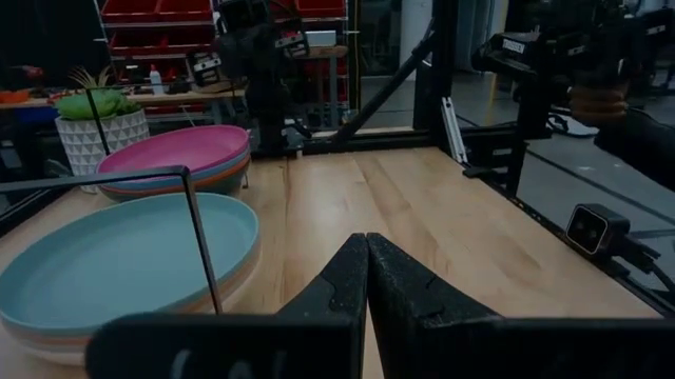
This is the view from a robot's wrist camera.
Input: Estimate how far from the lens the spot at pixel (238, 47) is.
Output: 480 mm or so.
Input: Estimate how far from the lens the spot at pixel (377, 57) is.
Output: 4665 mm or so.
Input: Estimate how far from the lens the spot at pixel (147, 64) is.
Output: 3179 mm or so.
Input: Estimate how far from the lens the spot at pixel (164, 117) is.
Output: 3136 mm or so.
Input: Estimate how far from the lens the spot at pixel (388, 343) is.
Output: 77 mm or so.
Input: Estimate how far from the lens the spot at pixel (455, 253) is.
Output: 413 mm or so.
